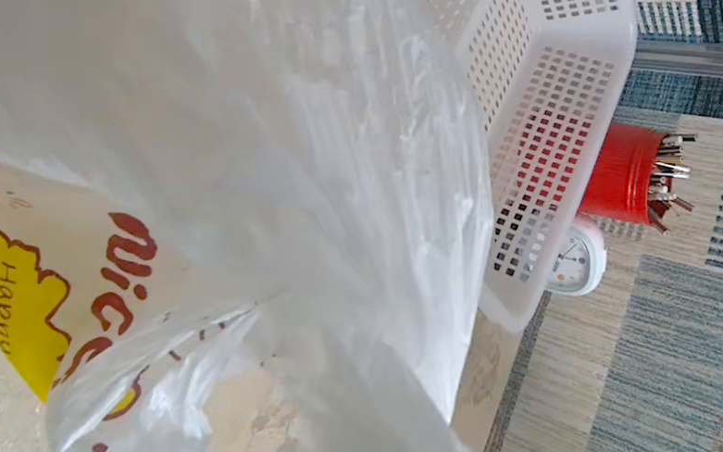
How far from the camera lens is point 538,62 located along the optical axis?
0.67m

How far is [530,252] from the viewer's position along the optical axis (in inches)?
22.85

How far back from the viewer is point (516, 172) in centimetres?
62.4

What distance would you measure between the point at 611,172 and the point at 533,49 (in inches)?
6.15

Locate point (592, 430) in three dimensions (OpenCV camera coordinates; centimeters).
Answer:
(30.5, 25.0, 79.2)

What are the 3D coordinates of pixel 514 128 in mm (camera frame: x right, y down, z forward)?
(166, -99, 645)

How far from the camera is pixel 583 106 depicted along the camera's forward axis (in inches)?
24.58

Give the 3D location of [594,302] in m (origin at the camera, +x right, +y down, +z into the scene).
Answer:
(0.334, 0.101, 0.849)

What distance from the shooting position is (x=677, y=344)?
2.507ft

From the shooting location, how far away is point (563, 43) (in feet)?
2.16

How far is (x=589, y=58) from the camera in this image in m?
0.64

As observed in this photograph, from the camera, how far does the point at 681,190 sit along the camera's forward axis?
2.715ft

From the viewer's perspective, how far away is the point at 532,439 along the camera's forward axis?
32.87 inches
